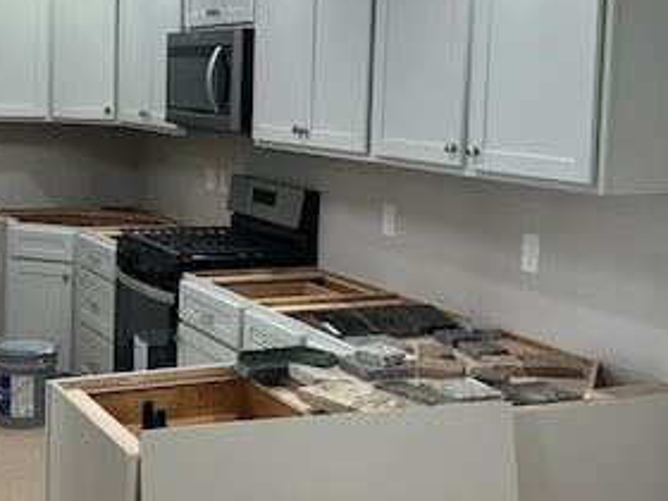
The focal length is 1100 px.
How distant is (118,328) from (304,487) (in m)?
2.65

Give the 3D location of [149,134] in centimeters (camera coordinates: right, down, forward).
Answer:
(-105, -66, 615)

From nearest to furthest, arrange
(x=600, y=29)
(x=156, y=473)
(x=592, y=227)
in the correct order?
(x=156, y=473), (x=600, y=29), (x=592, y=227)

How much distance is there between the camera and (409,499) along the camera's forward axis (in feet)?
7.84

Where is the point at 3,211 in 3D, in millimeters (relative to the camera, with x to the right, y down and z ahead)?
(-1819, -214, 5903)

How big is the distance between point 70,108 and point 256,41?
181cm

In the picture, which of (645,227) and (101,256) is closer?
(645,227)

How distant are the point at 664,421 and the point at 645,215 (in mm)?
523

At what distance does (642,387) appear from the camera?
2920mm

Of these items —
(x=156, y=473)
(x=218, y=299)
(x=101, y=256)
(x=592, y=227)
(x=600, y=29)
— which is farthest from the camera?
(x=101, y=256)

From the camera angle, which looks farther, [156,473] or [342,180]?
[342,180]

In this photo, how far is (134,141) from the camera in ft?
20.5

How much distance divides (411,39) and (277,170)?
5.19 feet

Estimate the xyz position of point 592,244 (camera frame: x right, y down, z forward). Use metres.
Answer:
(0.71, -0.02, 3.13)

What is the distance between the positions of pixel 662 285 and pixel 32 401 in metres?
3.03

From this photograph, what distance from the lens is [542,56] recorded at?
2.82 m

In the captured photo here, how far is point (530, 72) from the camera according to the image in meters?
2.86

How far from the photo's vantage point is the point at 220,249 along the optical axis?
4.45 metres

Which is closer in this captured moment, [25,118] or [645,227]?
[645,227]

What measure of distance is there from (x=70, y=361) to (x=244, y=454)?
11.2ft

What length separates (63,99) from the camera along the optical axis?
557 cm

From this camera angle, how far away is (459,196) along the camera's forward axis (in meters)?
3.66

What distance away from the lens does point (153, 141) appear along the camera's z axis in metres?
6.06
